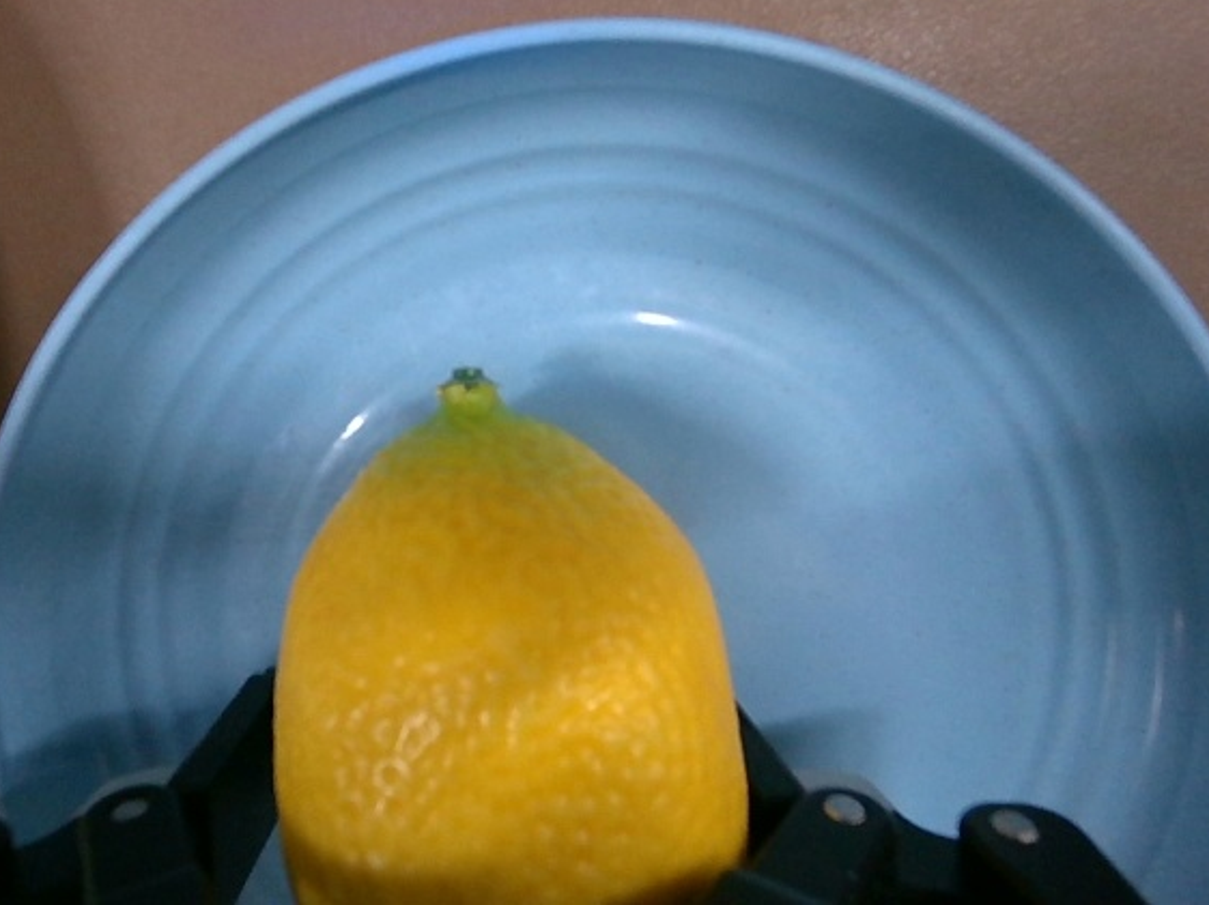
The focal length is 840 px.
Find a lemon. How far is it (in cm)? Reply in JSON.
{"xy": [504, 727], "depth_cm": 8.5}
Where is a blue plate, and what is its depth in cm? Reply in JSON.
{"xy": [906, 379], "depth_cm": 12.7}
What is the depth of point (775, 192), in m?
0.122
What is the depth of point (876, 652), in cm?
13.6
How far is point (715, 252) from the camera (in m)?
0.127
